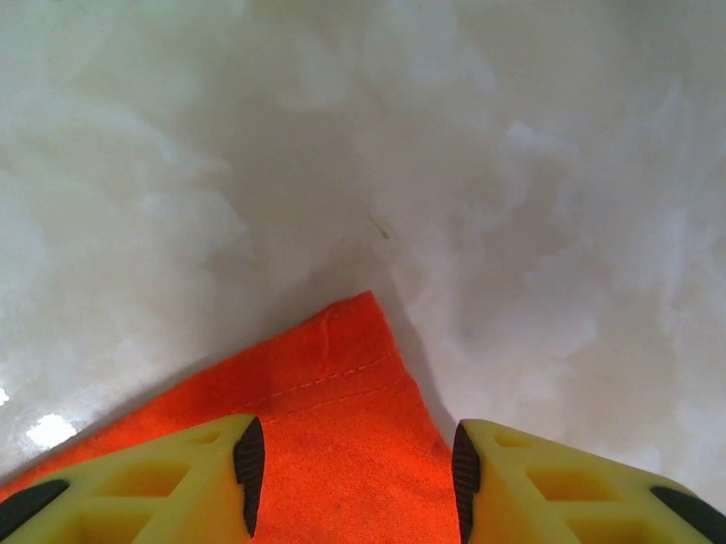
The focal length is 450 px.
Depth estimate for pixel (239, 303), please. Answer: 99 millimeters
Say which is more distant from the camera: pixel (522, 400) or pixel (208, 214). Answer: pixel (522, 400)
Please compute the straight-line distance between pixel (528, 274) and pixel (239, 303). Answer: 68 millimeters
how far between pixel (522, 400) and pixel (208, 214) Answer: 90 millimeters
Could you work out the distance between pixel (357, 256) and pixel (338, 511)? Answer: 68 millimeters
